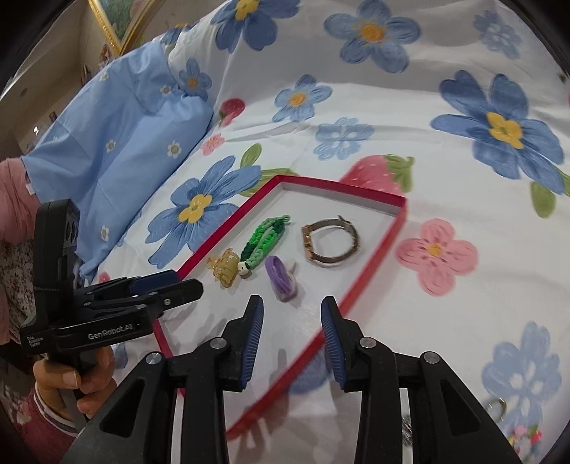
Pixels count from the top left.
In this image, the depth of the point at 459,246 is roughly 0.163 metres.
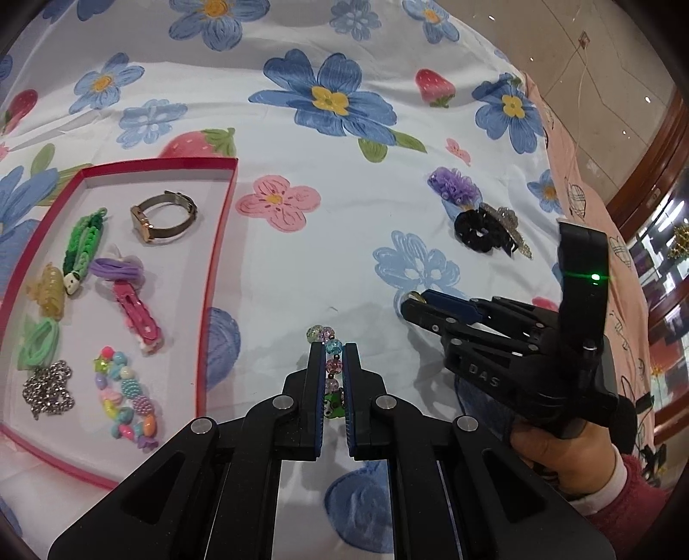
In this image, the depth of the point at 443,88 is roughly 0.457 metres.
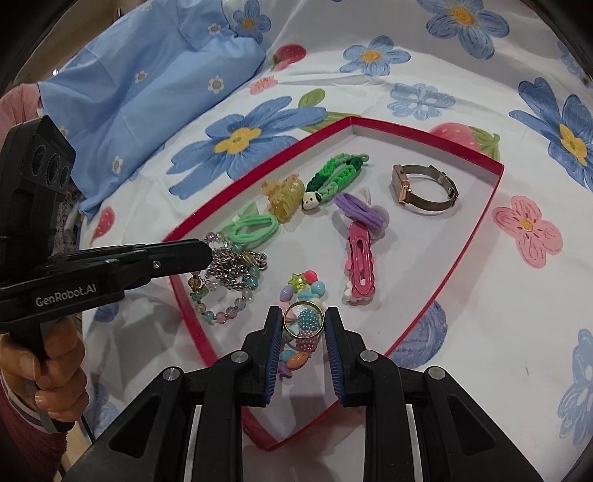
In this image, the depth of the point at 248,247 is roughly 0.191 metres.
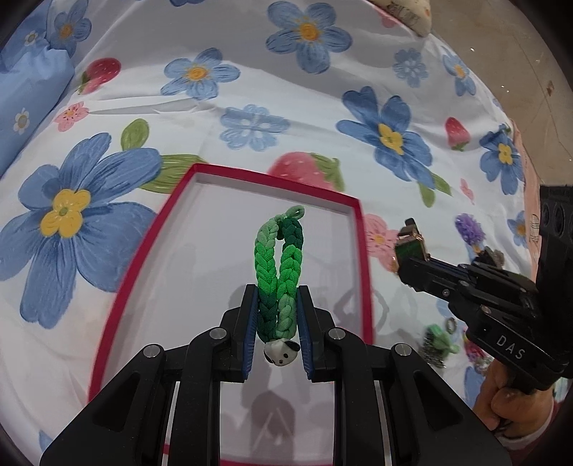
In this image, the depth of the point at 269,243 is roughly 0.128 metres.
